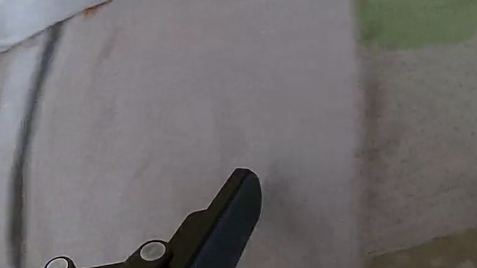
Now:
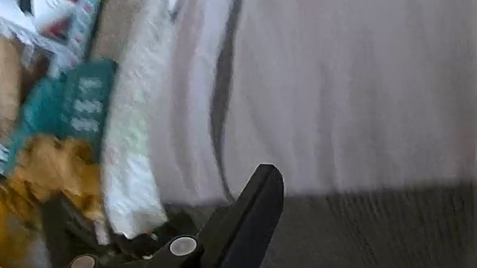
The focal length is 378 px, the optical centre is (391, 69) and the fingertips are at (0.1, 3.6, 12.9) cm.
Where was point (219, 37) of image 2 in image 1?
[13, 145]
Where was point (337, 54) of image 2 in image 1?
[121, 250]
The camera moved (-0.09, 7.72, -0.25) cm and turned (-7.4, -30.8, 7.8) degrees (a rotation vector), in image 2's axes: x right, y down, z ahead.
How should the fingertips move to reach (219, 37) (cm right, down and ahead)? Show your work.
Same point in image 1: (13, 145)
Lens distortion: too large to triangulate
Depth ≈ 28.6 cm
Right of the camera ≈ -14.0 cm
Down from the camera ≈ -2.7 cm
From the fingertips = (right, down, depth) - fingertips = (-14.0, -2.7, 28.6) - (0.1, 3.6, 12.9) = (-14.1, -6.3, 15.7) cm
If I closed now, would that point be between the fingertips? no
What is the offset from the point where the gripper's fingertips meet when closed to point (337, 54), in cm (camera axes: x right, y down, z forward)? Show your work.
Same point in image 1: (121, 250)
Lens distortion: too large to triangulate
Depth ≈ 17.5 cm
Right of the camera = (x - centre x) · depth / focal length = (337 - 391) · 17.5 / 378 = -2.5 cm
Down from the camera = (y - centre y) · depth / focal length = (54 - 69) · 17.5 / 378 = -0.7 cm
From the fingertips = (right, down, depth) - fingertips = (-2.5, -0.7, 17.5) - (0.1, 3.6, 12.9) = (-2.6, -4.3, 4.6) cm
If I closed now, would that point be between the fingertips? no
